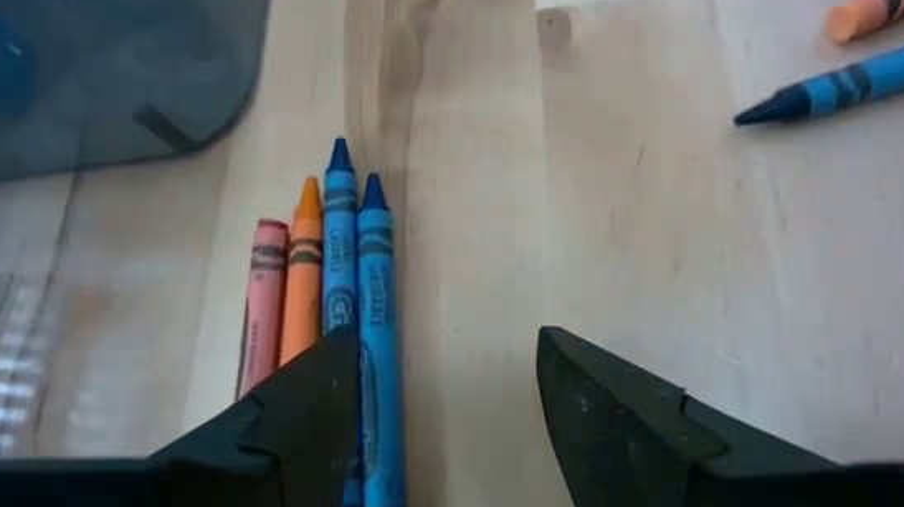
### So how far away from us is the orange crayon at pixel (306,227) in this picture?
13.1 cm.

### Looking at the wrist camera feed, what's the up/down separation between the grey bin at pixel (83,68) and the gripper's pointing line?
Up: 5.4 cm.

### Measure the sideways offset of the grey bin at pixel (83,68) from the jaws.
Left: 8.3 cm.

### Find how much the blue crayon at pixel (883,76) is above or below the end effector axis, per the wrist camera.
Up: 5.3 cm.

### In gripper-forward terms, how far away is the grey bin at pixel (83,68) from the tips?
3.2 cm.

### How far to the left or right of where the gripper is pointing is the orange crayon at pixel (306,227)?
Left: 3.3 cm.

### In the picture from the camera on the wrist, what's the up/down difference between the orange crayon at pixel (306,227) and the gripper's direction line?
Up: 1.7 cm.

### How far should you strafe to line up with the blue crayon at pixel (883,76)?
Right: 9.0 cm.

